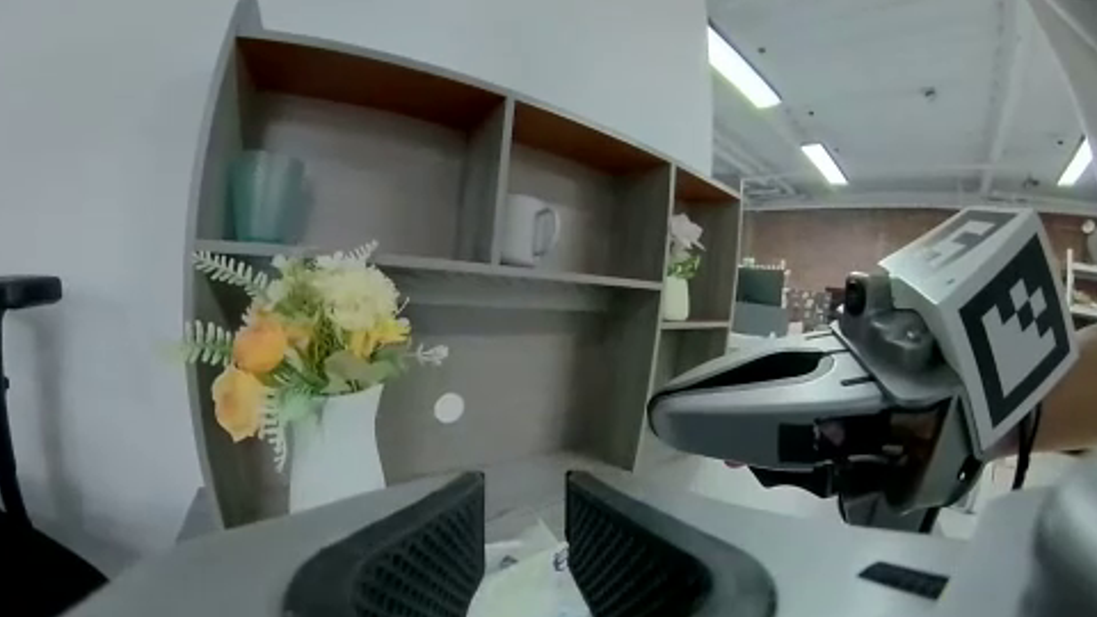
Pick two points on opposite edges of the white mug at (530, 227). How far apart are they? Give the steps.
Actual size ≈ 8.9 cm
Edge pixels: (525, 266), (535, 198)
Size in pixels = sqrt((535 - 525)^2 + (266 - 198)^2) = 69 px
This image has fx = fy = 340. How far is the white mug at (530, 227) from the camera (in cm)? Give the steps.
Distance from the camera = focal length * actual size / size in pixels = 340 * 8.9 / 69 = 43.9 cm
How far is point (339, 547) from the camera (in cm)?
6.1
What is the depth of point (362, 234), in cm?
43.4
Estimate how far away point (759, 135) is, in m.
3.111
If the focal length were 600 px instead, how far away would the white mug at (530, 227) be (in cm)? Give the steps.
Distance from the camera = focal length * actual size / size in pixels = 600 * 8.9 / 69 = 77.4 cm
